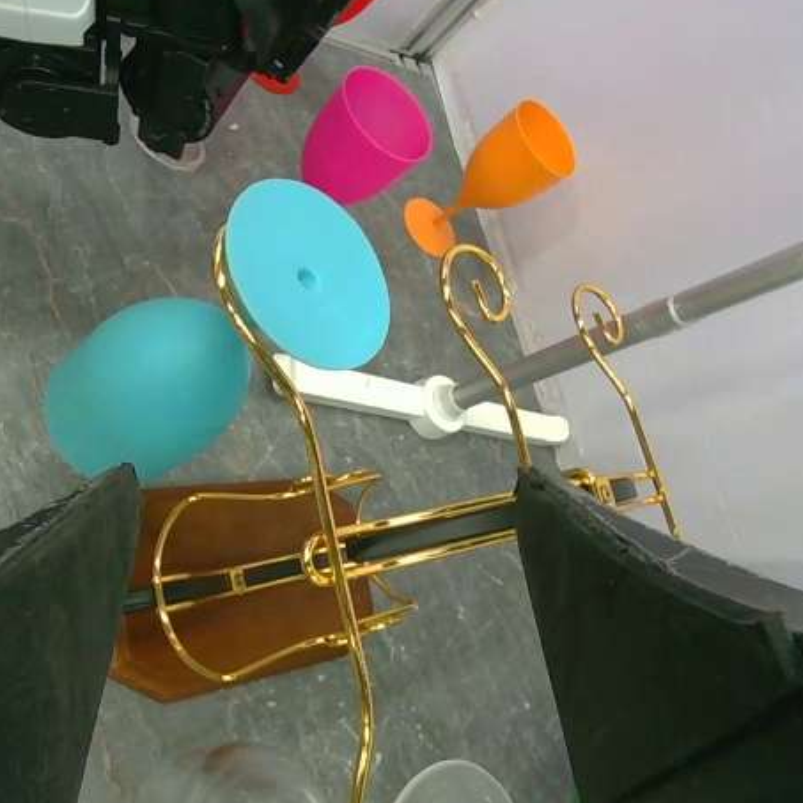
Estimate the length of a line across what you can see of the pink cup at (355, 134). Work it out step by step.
Real size ≈ 7.8 cm
Opposite edges: (321, 109), (405, 171)
Size in the image = √((405 − 321)² + (171 − 109)²) = 104 px
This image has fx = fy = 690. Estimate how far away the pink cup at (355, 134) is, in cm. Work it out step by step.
Distance from the camera = focal length × real size / size in the image = 690 × 7.8 / 104 = 51.8 cm
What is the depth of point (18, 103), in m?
0.343
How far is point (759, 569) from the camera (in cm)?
61.6
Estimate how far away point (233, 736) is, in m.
0.462
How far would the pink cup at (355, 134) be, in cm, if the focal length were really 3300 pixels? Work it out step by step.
Distance from the camera = focal length × real size / size in the image = 3300 × 7.8 / 104 = 247.5 cm
